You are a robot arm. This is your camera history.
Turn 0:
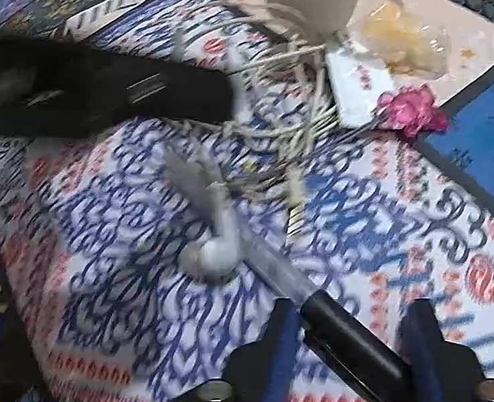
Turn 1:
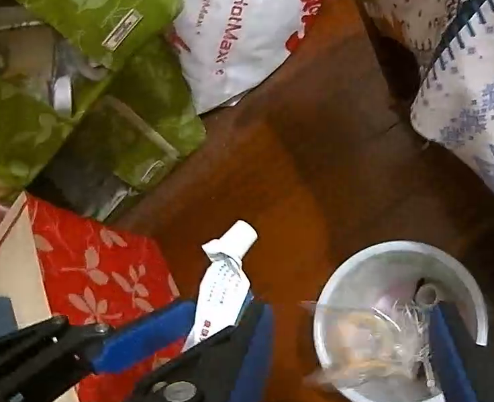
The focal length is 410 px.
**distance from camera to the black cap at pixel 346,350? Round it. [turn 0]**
I'd estimate 0.11 m.

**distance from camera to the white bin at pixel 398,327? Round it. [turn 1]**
The camera is 0.54 m from the white bin at pixel 398,327.

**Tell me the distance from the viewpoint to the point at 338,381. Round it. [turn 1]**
0.40 m.

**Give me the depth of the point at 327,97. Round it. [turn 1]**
About 0.76 m.

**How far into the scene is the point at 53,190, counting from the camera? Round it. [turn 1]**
Roughly 0.82 m.

